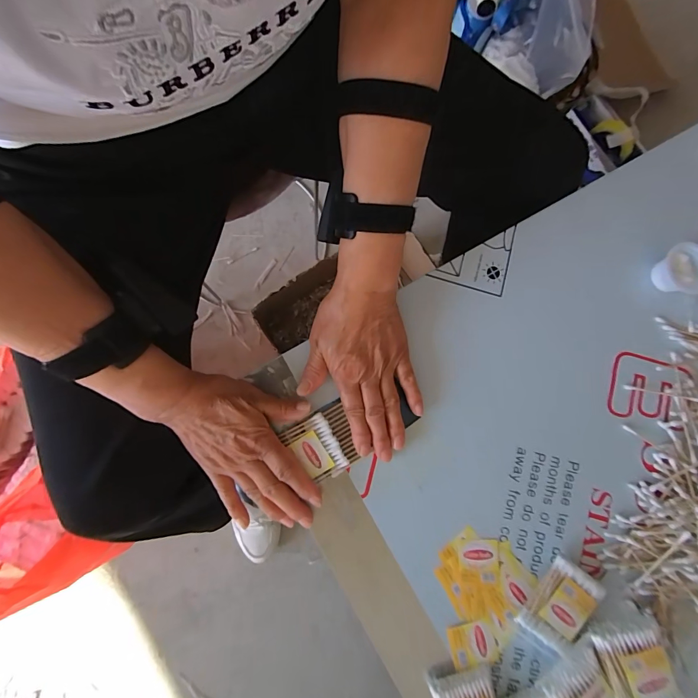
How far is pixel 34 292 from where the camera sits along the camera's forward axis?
0.231 m

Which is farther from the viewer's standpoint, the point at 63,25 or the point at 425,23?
the point at 425,23

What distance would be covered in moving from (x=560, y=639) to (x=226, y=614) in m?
0.676

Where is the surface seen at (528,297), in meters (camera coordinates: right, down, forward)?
(0.189, -0.054, 0.382)

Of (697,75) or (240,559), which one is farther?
(697,75)

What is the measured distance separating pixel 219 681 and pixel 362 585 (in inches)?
25.78

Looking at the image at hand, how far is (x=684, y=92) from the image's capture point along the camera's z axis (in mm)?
1107

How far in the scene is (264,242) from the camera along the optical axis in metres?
0.828

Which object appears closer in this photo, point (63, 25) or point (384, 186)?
point (63, 25)

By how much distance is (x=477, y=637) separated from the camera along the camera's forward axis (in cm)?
34.5

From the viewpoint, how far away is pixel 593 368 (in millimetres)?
386

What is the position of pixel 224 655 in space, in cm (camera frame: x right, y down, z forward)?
(-25.2, 62.2, 73.8)

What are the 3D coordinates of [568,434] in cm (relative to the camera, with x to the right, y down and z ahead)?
(22.3, 8.7, 36.9)

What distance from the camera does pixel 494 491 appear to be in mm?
365

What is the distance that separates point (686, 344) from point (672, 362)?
1.05 inches

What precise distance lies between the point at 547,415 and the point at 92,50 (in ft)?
1.377

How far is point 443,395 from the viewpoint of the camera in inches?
14.88

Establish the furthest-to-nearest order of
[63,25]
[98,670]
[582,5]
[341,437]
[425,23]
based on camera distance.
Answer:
[98,670] → [582,5] → [341,437] → [425,23] → [63,25]

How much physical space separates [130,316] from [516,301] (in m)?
0.363

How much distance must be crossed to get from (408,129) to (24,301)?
27.9cm

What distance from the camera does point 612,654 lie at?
32.2cm

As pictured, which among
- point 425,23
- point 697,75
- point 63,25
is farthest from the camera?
point 697,75

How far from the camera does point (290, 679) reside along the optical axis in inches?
28.81
